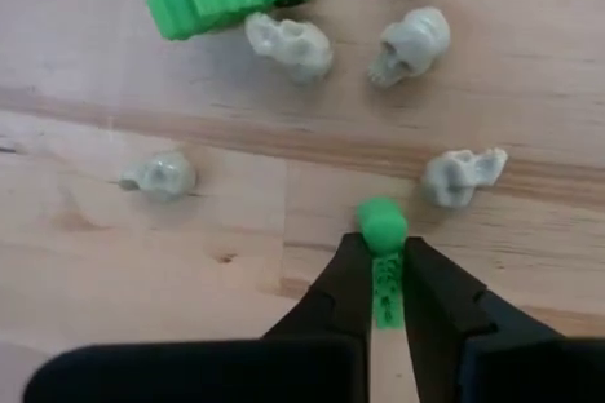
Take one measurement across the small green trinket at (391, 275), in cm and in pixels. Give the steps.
Real span ≈ 3.5 cm
Edge pixels: (378, 198), (400, 327)
Span in the image = sqrt((400 - 378)^2 + (327 - 198)^2) = 131 px
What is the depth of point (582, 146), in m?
0.097
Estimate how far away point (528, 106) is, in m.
0.095
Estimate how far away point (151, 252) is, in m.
0.123
